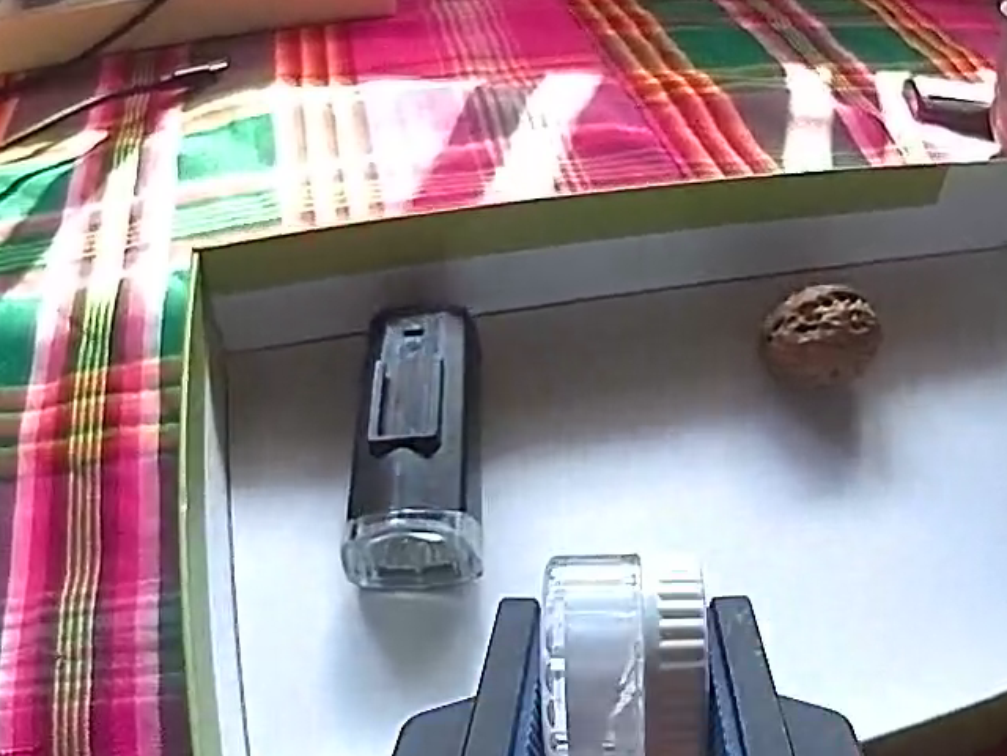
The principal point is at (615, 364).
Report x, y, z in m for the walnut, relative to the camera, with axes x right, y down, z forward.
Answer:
(0.046, -0.010, 0.225)
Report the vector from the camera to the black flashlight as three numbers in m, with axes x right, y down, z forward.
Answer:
(-0.042, 0.013, 0.191)
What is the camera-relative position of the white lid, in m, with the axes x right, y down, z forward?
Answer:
(0.006, 0.030, 0.099)
